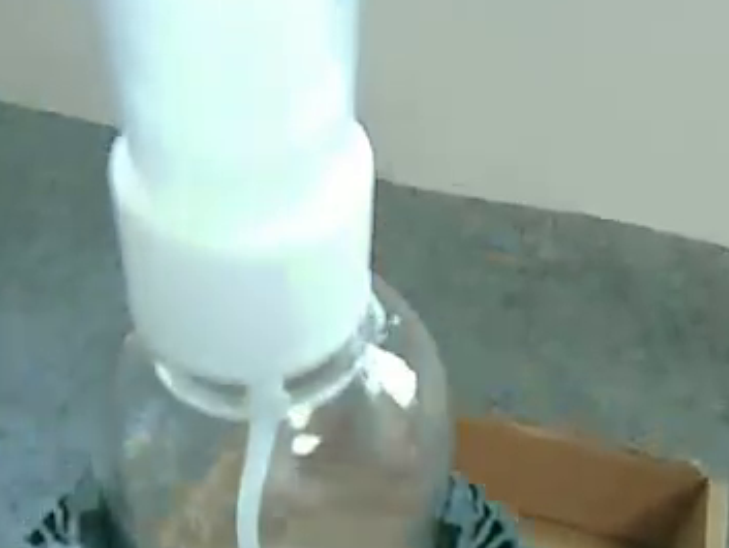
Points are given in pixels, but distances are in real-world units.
<question>Find the distance between pixel (x=193, y=503) and pixel (x=112, y=125). Round it. Don't use digits.</question>
<answer>Forty-six centimetres</answer>
<question>Find the distance between pixel (x=337, y=331) and pixel (x=461, y=191). Round it. Don't use digits.</question>
<answer>Forty centimetres</answer>
<question>Find the distance between pixel (x=482, y=100) and pixel (x=269, y=441). Round it. Don't use digits.</question>
<answer>Thirty-seven centimetres</answer>
<question>Which has the larger distance to the camera, pixel (x=461, y=191) or pixel (x=5, y=462)?</question>
<answer>Pixel (x=461, y=191)</answer>
<question>How far from the camera would you say pixel (x=337, y=331) is? Round it. Don't use digits.</question>
<answer>Nine centimetres</answer>
<question>Pixel (x=269, y=441) is how far from the camera? Round it. Don't use digits.</question>
<answer>Ten centimetres</answer>
